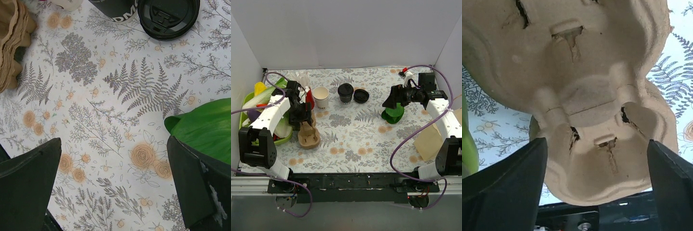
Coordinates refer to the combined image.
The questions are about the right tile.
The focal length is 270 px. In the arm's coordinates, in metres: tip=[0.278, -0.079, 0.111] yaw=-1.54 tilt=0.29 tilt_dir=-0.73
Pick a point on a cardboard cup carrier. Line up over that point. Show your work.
Cardboard cup carrier: at (578, 49)
Going straight down, the gripper lands at: (589, 118)
Error right in the image ≈ -0.003 m
Error up in the image ≈ 0.035 m
Image right, in the arm's axes = (cos(yaw), sin(yaw)) = (cos(-1.54), sin(-1.54)) = (0.031, -1.000)
Image up, in the arm's axes = (-sin(yaw), cos(yaw)) = (1.000, 0.031)
Move = error right × image right + error up × image up = -0.003 × (0.031, -1.000) + 0.035 × (1.000, 0.031) = (0.035, 0.004) m
Target = tip + move = (0.278, -0.079) + (0.035, 0.004) = (0.313, -0.075) m
Length of the move = √(0.035² + 0.004²) = 0.035 m
Already lined up (within 0.02 m)? 0.035 ≥ 0.02, so no
